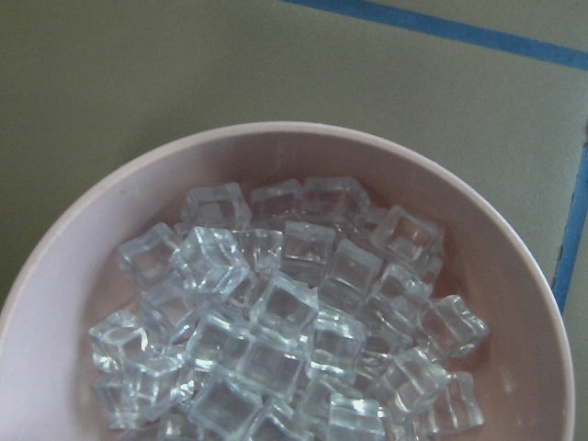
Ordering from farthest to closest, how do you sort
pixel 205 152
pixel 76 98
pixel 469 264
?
pixel 76 98
pixel 469 264
pixel 205 152

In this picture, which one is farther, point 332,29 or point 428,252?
point 332,29

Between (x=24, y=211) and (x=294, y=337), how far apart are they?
6.63 inches

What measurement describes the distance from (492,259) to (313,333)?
78 mm

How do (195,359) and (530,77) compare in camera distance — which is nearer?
(195,359)

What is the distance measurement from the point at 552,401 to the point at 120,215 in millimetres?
175

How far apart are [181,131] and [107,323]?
10.8cm

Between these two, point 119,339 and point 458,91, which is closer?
point 119,339

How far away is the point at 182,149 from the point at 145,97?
0.380ft

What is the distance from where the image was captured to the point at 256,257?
0.603 feet

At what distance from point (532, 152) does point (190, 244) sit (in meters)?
0.198

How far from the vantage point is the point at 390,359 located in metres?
0.187

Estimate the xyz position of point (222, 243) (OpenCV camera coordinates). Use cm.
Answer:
(-3.0, 1.0, 17.8)

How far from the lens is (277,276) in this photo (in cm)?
18.3

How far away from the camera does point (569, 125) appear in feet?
0.798

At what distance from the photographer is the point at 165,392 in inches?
7.12

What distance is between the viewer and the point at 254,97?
0.776 ft

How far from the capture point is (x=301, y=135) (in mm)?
142

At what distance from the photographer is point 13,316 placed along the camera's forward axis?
0.457ft

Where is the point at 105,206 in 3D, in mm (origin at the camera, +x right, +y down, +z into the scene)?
(-65, -4, 146)

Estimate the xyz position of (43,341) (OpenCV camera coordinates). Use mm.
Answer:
(-95, 46, 160)

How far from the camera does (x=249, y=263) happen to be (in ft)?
0.597

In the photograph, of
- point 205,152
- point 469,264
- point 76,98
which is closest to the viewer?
point 205,152
